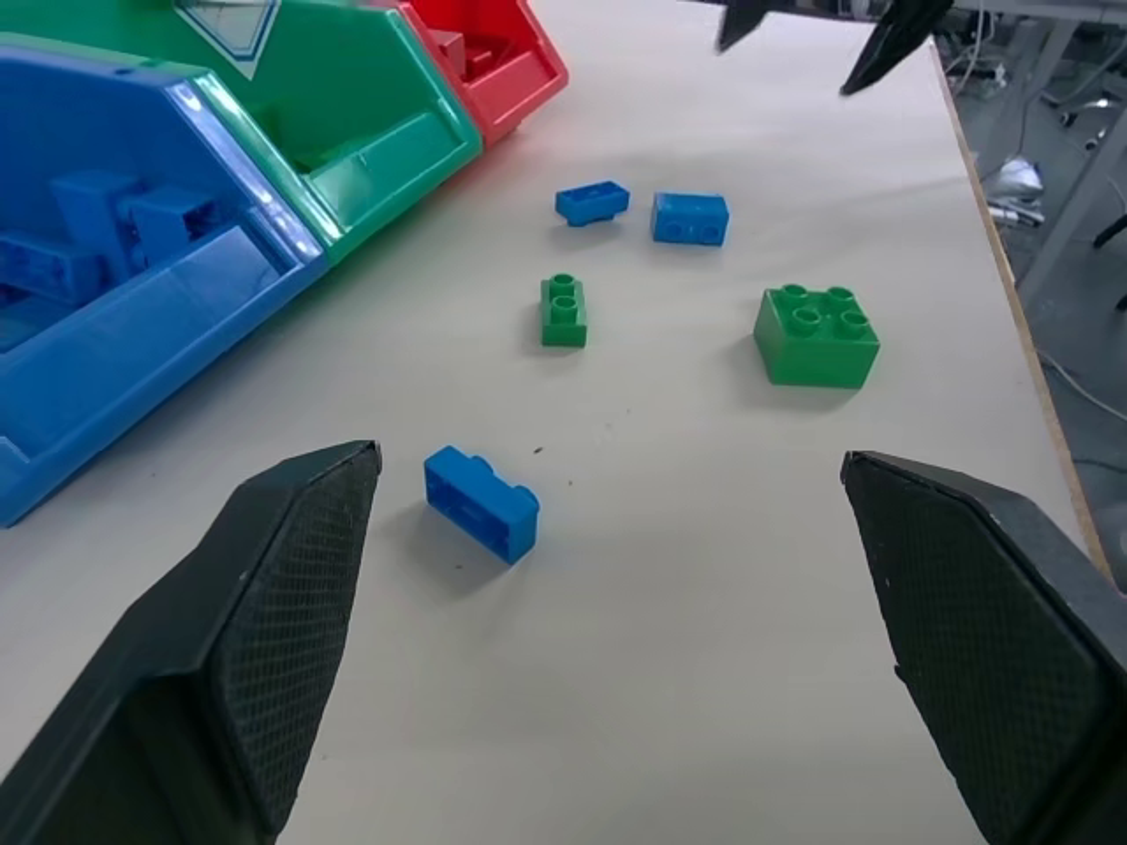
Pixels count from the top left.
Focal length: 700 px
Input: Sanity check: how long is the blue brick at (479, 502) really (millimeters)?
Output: About 34 mm
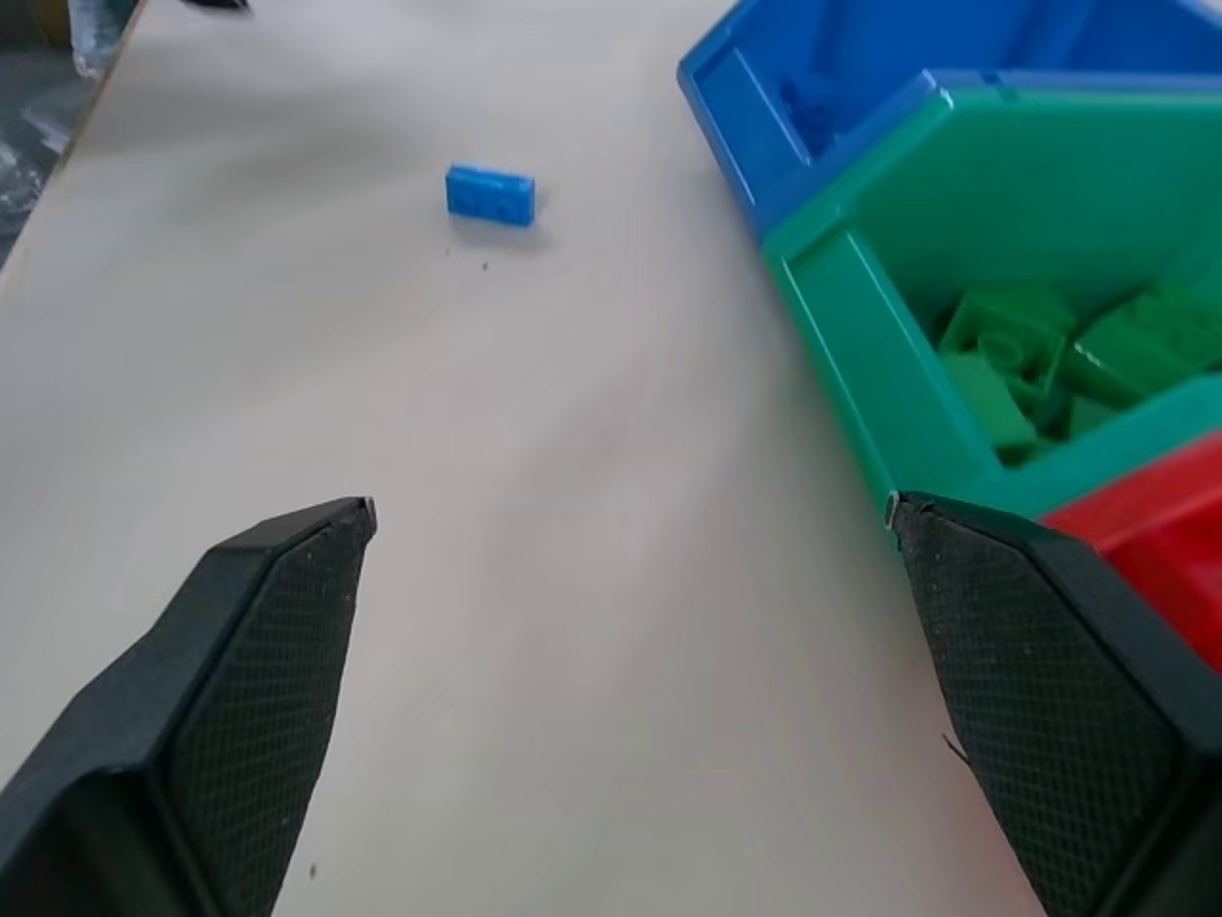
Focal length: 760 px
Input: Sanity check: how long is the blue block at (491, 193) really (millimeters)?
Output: About 34 mm
